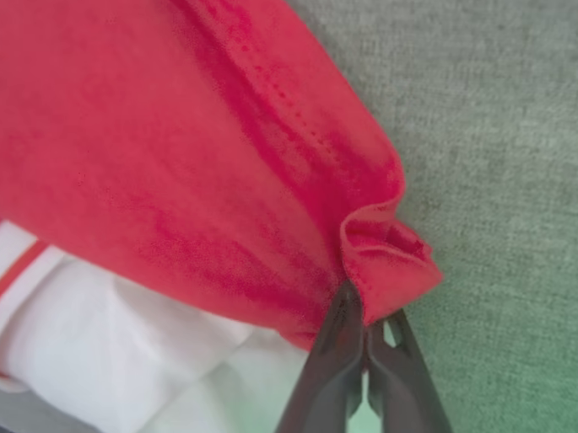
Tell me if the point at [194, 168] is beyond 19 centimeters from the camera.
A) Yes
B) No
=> B
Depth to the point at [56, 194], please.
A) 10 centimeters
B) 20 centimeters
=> A
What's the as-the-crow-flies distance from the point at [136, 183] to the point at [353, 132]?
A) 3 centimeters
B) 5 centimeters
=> B
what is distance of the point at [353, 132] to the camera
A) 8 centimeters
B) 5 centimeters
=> A
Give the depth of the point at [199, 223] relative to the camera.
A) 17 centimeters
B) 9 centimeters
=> B
